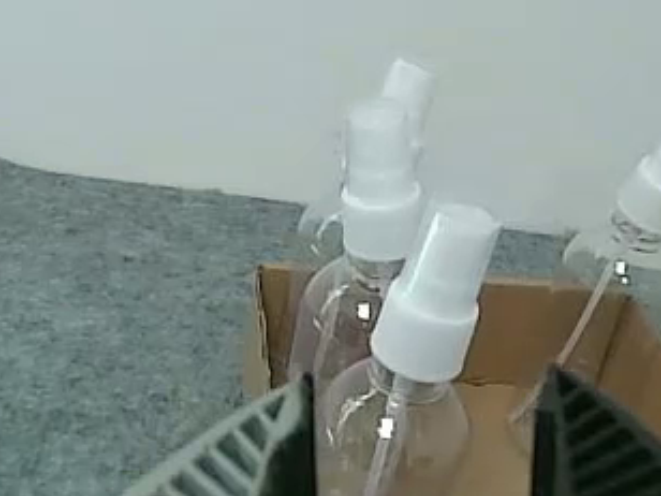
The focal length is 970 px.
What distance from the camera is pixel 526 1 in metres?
0.53

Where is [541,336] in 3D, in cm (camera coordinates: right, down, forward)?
(9.6, 4.0, 43.3)

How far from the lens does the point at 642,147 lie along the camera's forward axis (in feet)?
1.88

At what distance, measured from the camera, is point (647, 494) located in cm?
9.9

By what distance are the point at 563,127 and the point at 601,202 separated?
6.0 centimetres

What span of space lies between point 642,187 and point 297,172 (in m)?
0.27

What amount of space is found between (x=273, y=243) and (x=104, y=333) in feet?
0.38

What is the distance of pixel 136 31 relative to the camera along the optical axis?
1.790ft

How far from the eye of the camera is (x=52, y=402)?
0.41 m

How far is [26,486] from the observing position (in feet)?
1.22

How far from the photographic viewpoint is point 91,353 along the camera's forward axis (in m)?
0.44

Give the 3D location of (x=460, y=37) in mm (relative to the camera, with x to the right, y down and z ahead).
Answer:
(73, -119, 540)

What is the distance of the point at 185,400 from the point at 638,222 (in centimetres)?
20.4

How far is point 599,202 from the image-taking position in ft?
1.96

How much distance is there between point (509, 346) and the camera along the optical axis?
0.44 m

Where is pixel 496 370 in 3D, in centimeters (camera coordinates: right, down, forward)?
(7.7, 5.7, 44.5)
